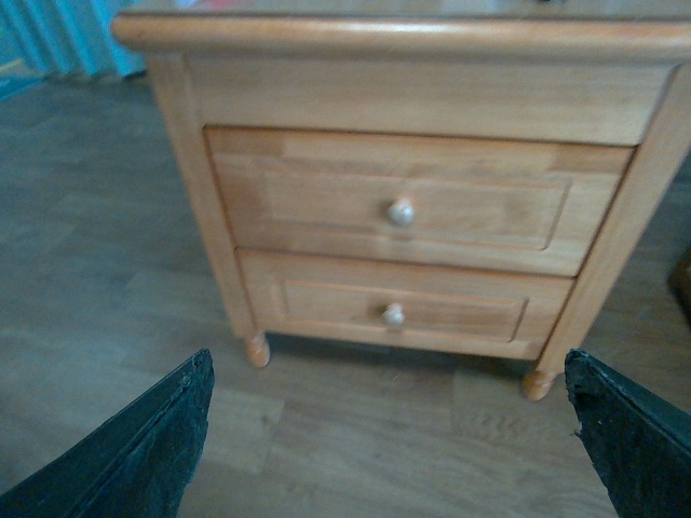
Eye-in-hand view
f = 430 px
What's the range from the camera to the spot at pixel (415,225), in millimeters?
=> ~429 mm
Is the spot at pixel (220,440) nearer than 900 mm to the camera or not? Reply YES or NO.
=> YES
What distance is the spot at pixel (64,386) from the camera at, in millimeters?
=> ~677 mm
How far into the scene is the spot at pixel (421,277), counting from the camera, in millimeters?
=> ~477 mm
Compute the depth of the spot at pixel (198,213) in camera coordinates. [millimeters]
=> ~465 mm
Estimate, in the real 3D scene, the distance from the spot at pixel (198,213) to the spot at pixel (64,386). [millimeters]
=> ~436 mm
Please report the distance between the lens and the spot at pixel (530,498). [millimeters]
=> ~525 mm
